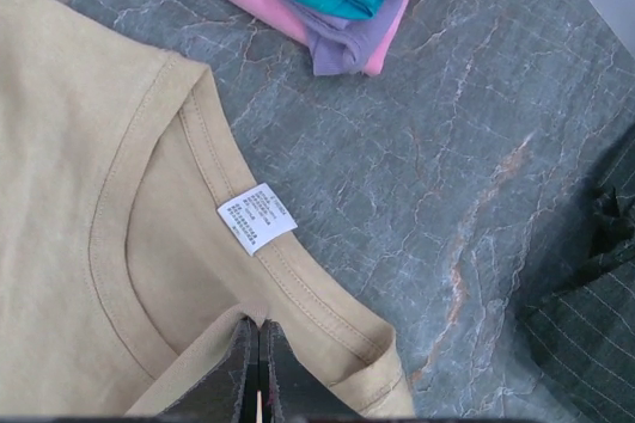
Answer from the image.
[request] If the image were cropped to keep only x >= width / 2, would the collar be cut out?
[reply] yes
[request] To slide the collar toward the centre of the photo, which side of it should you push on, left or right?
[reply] left
